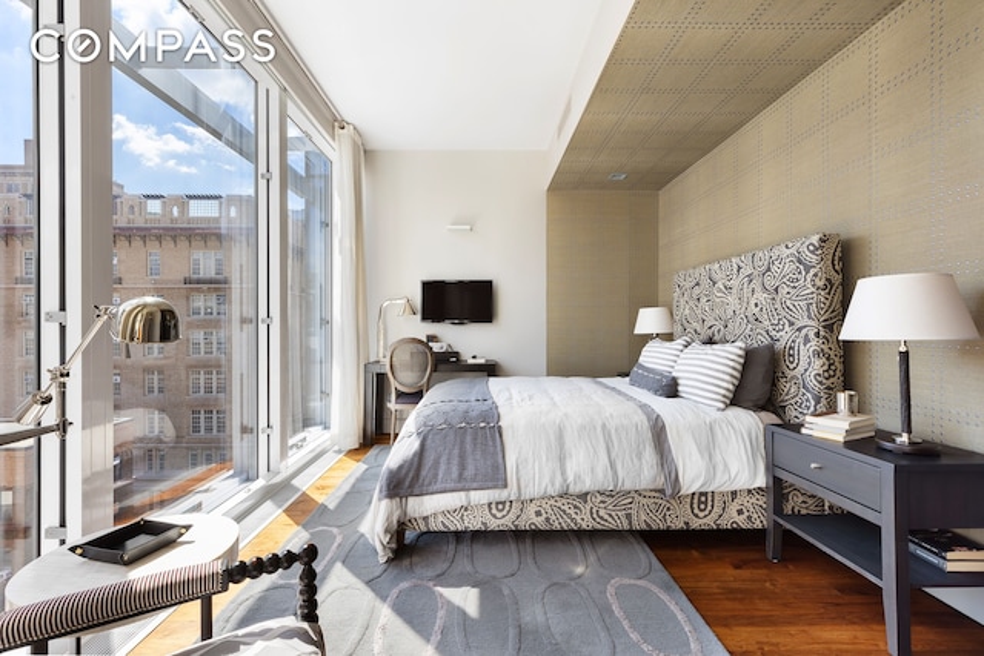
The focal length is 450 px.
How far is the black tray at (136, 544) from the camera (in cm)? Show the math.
Edges: (68, 549), (189, 526)
Physical size ≈ 31.5 cm
Size in the image = √((189 - 68)² + (549 - 526)²) = 123 px
Distance = focal length × physical size / size in the image = 450 × 31.5 / 123 = 115.2 cm
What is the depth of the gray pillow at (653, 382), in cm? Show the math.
Edges: (629, 373), (677, 389)
Physical size ≈ 30.9 cm
Size in the image = √((677 - 629)² + (389 - 373)²) = 51 px
Distance = focal length × physical size / size in the image = 450 × 30.9 / 51 = 272.6 cm
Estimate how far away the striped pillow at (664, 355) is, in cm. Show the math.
Edges: (637, 363), (692, 341)
Physical size ≈ 39.7 cm
Size in the image = √((692 - 637)² + (363 - 341)²) = 59 px
Distance = focal length × physical size / size in the image = 450 × 39.7 / 59 = 302.8 cm
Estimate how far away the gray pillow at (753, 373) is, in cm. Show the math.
Edges: (767, 343), (748, 409)
Physical size ≈ 36.6 cm
Size in the image = √((767 - 748)² + (409 - 343)²) = 69 px
Distance = focal length × physical size / size in the image = 450 × 36.6 / 69 = 238.7 cm
